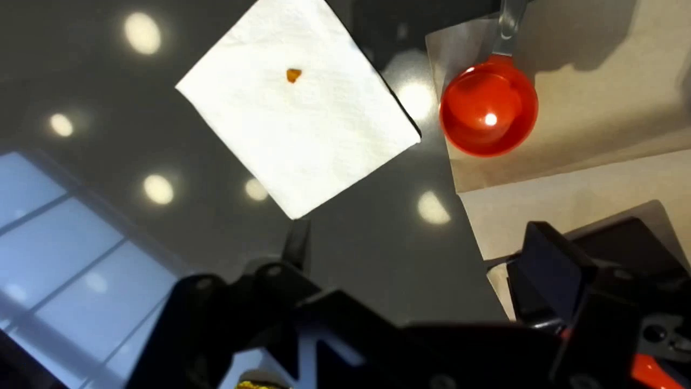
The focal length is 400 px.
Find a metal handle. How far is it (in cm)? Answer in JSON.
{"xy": [507, 35], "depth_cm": 27.0}
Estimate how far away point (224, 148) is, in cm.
36.6
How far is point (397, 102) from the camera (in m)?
0.311
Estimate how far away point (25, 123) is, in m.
0.408
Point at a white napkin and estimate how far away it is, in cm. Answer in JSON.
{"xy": [315, 130], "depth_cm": 33.5}
